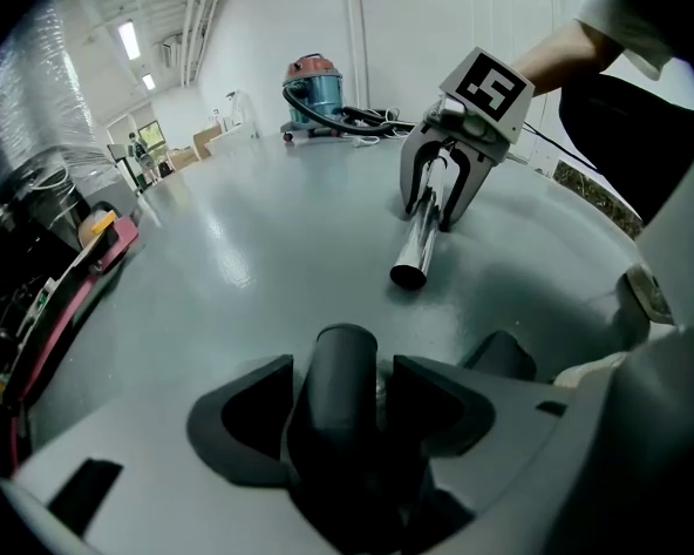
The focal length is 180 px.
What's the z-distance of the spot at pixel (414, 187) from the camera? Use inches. That's 8 in.
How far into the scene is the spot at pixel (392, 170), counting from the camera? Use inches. Approximately 14 in.
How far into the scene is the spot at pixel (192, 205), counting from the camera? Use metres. Roughly 0.36 m.
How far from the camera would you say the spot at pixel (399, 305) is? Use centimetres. It's about 15 cm away.
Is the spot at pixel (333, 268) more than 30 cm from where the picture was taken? Nope
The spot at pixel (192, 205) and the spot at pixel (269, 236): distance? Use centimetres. My estimate is 36 cm.
